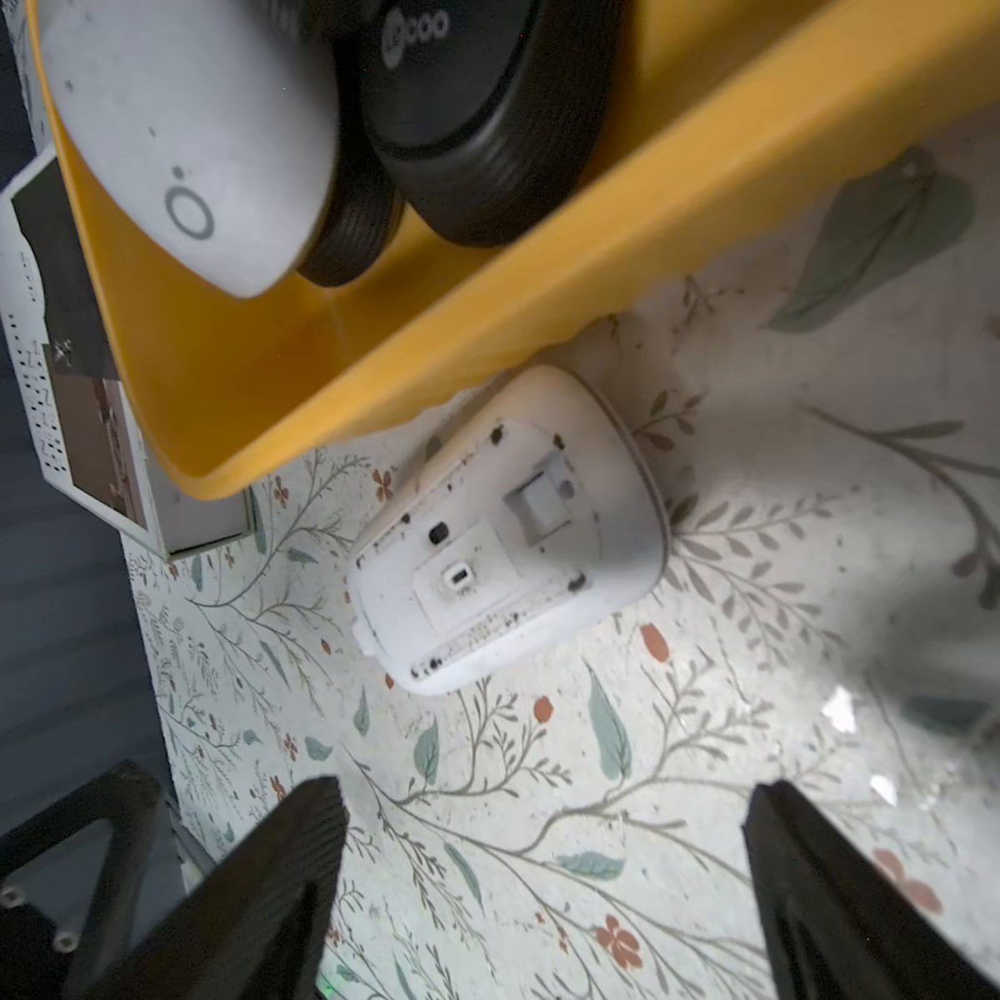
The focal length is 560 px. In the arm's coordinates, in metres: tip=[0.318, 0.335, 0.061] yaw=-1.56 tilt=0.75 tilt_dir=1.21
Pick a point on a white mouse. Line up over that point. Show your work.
White mouse: at (193, 102)
Spot straight below the gripper: (695, 682)
Gap right in the image ≈ -0.083 m
Gap up in the image ≈ 0.117 m
Image right, in the arm's axes = (cos(yaw), sin(yaw)) = (cos(-1.56), sin(-1.56)) = (0.011, -1.000)
Image up, in the arm's axes = (-sin(yaw), cos(yaw)) = (1.000, 0.011)
Move = gap right × image right + gap up × image up = -0.083 × (0.011, -1.000) + 0.117 × (1.000, 0.011) = (0.116, 0.084) m
New position = tip + move = (0.318, 0.335) + (0.116, 0.084) = (0.434, 0.419) m
Distance to move = √(0.116² + 0.084²) = 0.143 m
Lined up to begin with (within 0.02 m)? 0.143 ≥ 0.02, so no
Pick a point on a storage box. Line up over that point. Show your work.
Storage box: at (99, 463)
Spot straight below the gripper: (695, 682)
Gap right in the image ≈ -0.330 m
Gap up in the image ≈ 0.017 m
Image right, in the arm's axes = (cos(yaw), sin(yaw)) = (cos(-1.56), sin(-1.56)) = (0.011, -1.000)
Image up, in the arm's axes = (-sin(yaw), cos(yaw)) = (1.000, 0.011)
Move = gap right × image right + gap up × image up = -0.330 × (0.011, -1.000) + 0.017 × (1.000, 0.011) = (0.013, 0.330) m
New position = tip + move = (0.318, 0.335) + (0.013, 0.330) = (0.331, 0.665) m
Distance to move = √(0.013² + 0.330²) = 0.330 m
Lined up to begin with (within 0.02 m)? 0.330 ≥ 0.02, so no
